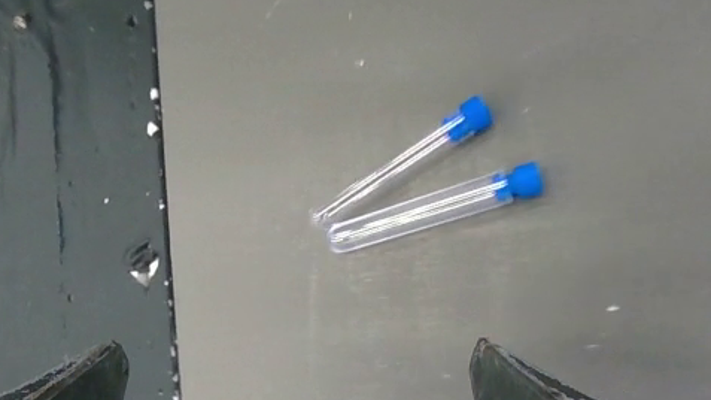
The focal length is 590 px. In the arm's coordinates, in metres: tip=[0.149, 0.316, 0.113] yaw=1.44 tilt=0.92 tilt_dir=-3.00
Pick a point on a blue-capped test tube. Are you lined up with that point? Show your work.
Blue-capped test tube: pixel (470, 120)
Spot straight below the gripper: (383, 325)
Gap right in the picture: about 0.036 m
Gap up in the picture: about 0.081 m
Picture right, in the arm's axes = (cos(yaw), sin(yaw)) = (cos(1.44), sin(1.44)) = (0.130, 0.991)
Picture up, in the arm's axes = (-sin(yaw), cos(yaw)) = (-0.991, 0.130)
Move = gap right * picture right + gap up * picture up = 0.036 * (0.130, 0.991) + 0.081 * (-0.991, 0.130) = (-0.076, 0.046) m
New position = tip + move = (0.149, 0.316) + (-0.076, 0.046) = (0.073, 0.362) m
Length of the move = sqrt((-0.076)^2 + 0.046^2) = 0.089 m
Lined up (within 0.02 m)? 0.089 >= 0.02, so no
